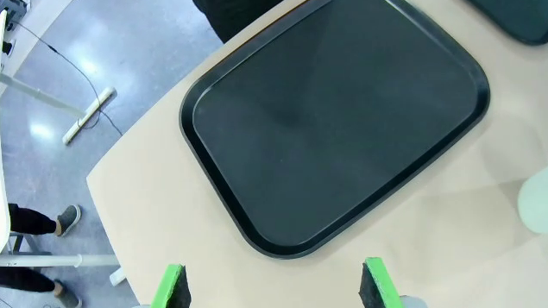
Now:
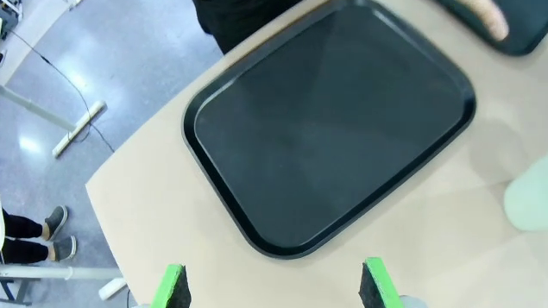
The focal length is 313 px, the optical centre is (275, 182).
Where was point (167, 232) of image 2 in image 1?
[167, 227]
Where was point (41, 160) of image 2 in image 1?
[52, 147]
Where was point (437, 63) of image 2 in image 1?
[449, 51]
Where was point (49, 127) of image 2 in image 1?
[59, 114]
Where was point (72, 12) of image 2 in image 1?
[81, 0]
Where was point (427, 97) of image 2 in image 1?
[438, 88]
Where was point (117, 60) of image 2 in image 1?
[126, 46]
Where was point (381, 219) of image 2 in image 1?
[386, 218]
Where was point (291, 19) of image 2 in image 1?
[294, 4]
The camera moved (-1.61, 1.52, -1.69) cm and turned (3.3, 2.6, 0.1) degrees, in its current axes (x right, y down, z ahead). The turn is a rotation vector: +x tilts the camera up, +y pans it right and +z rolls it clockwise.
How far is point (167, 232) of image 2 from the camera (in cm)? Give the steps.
Same point in image 1: (167, 227)
Lens distortion: too large to triangulate
Estimated depth: about 39.7 cm
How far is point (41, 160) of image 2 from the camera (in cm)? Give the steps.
Same point in image 1: (52, 147)
Lens distortion: too large to triangulate
Estimated depth: about 171.9 cm
